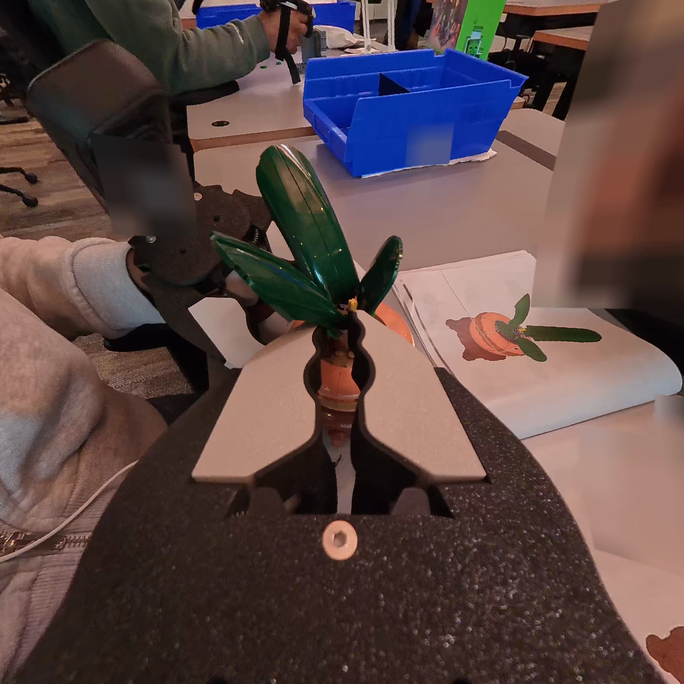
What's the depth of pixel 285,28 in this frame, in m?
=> about 0.683 metres
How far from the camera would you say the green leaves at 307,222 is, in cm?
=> about 11.7 centimetres
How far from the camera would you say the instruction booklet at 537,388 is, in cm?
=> about 22.7 centimetres
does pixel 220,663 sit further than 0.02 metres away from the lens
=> yes
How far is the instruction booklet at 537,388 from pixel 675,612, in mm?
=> about 133 millimetres
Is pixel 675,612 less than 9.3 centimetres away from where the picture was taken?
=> no
